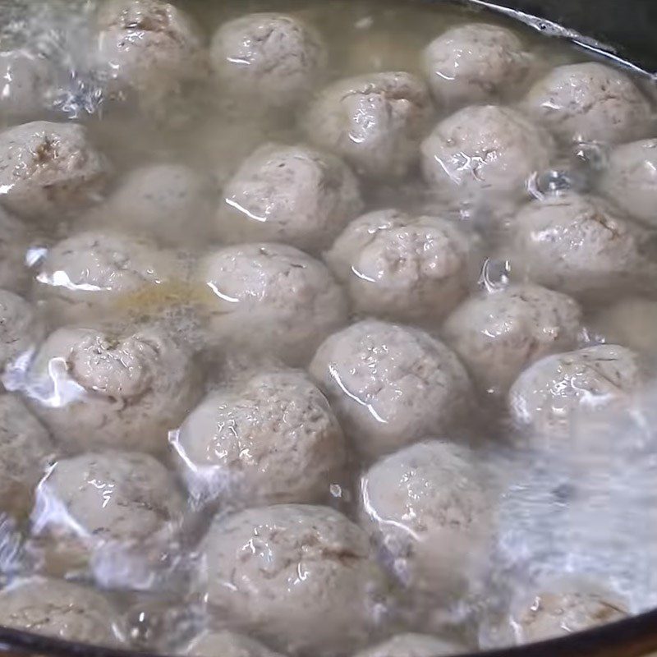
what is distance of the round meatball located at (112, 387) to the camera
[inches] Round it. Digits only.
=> 13
